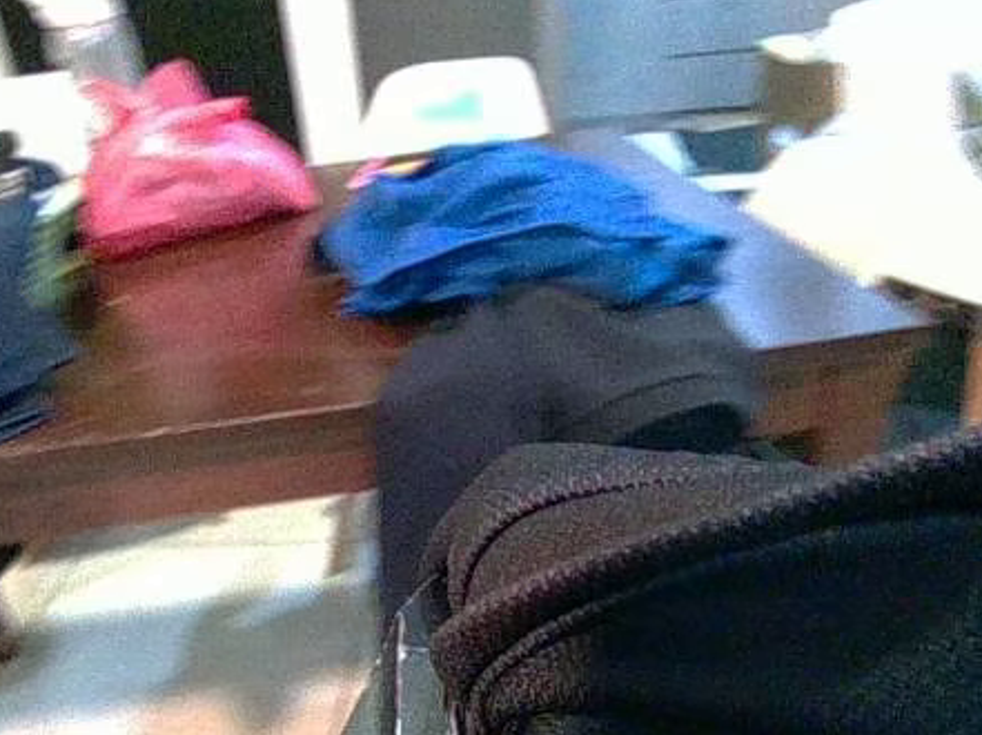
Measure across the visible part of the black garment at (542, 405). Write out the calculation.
True span ≈ 22.4 cm
Endpoints: (378, 485), (719, 320)
Span in pixels = √((719 - 378)² + (485 - 320)²) = 379 px
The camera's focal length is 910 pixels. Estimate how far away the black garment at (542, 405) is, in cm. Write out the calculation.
Depth = focal length × true span / span in pixels = 910 × 22.4 / 379 = 53.8 cm
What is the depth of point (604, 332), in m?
0.52
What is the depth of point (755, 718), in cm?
6.9
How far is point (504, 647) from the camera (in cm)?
7.7
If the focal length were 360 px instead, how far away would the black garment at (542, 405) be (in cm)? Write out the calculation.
Depth = focal length × true span / span in pixels = 360 × 22.4 / 379 = 21.3 cm
